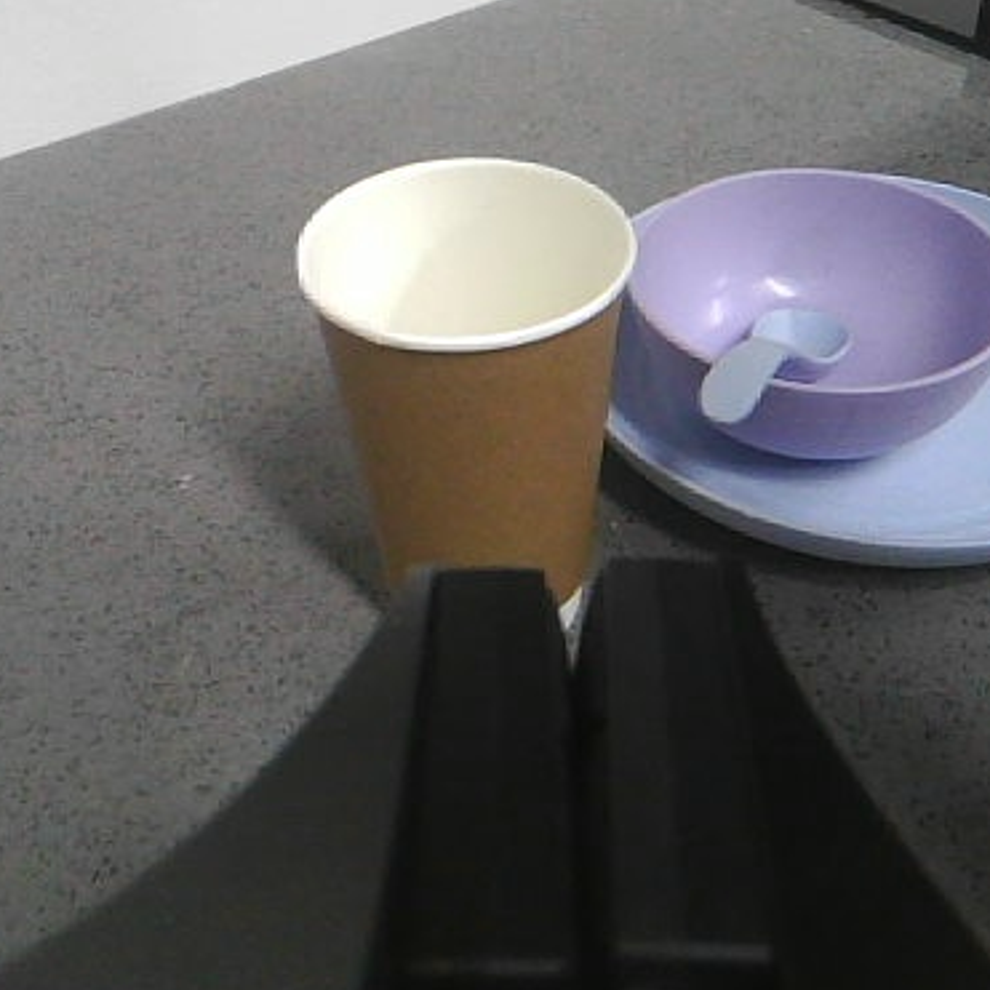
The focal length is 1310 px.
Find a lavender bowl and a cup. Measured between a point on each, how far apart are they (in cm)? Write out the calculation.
Lavender bowl: at (927, 289), depth ≈ 48.8 cm
Cup: at (462, 281), depth ≈ 38.1 cm
Gap in the image plane ≈ 16.4 cm
Depth gap = 48.8 − 38.1 = 10.7 cm
Distance = √(gap in the image plane² + depth gap²) = √(16.4² + 10.7²) = 19.6 cm
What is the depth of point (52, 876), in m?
0.335
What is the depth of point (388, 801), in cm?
7.9
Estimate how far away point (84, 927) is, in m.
0.068
